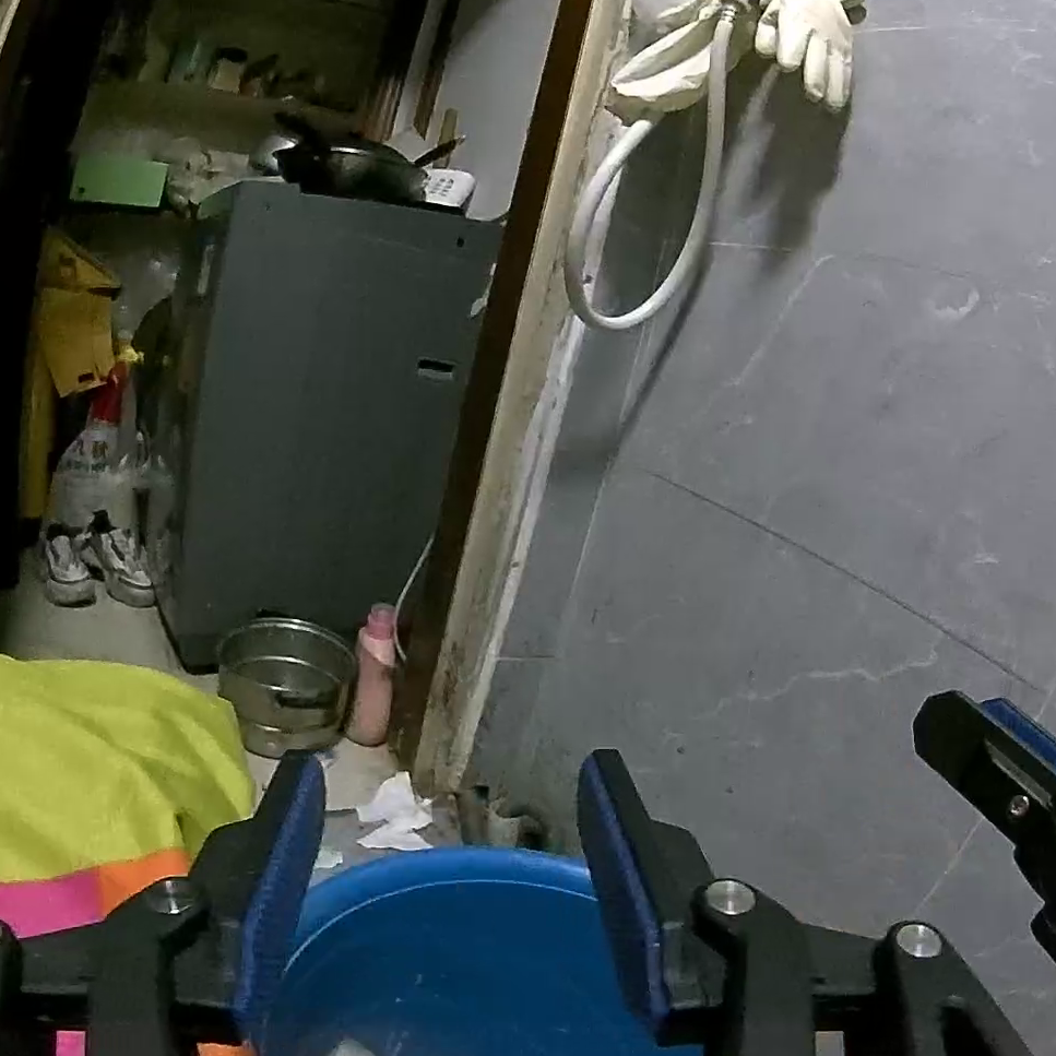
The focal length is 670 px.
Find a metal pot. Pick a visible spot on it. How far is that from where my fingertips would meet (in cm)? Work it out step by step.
Where the fingertips would meet: at (444, 772), depth ≈ 13.1 cm
Metal pot: at (284, 681), depth ≈ 104.3 cm
Ahead = object depth - fingertip depth = 104.3 - 13.1 = 91.2 cm
Right of the fingertips ≈ -25.6 cm
Down from the fingertips ≈ 9.9 cm
Straight-line distance = √(ahead² + right² + down²) = √(91.2² + (-25.6)² + 9.9²) = 95.2 cm
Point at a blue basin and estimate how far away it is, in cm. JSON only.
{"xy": [442, 862], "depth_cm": 34.8}
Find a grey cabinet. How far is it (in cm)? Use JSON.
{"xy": [333, 408], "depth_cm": 105.3}
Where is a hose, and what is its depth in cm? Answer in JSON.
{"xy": [714, 134], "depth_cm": 54.2}
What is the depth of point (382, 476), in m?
1.14
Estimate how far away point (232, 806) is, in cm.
22.7
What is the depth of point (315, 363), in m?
1.00
